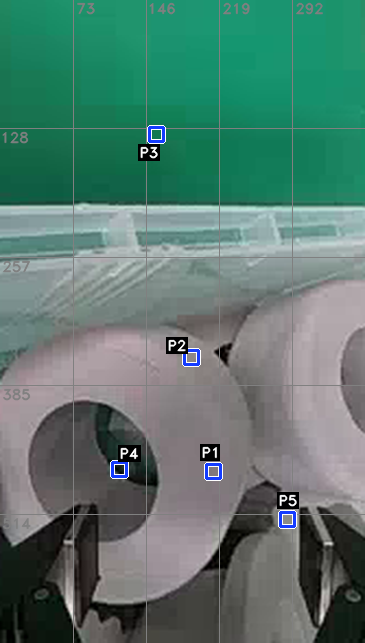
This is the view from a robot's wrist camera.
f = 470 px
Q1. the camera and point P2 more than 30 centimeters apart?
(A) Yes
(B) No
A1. B

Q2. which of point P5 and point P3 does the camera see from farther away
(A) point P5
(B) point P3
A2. B

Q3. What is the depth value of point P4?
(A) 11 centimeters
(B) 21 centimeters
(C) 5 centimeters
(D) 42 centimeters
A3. B

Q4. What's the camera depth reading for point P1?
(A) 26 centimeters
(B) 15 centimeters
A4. B

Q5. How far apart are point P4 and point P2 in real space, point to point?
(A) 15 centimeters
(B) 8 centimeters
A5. B

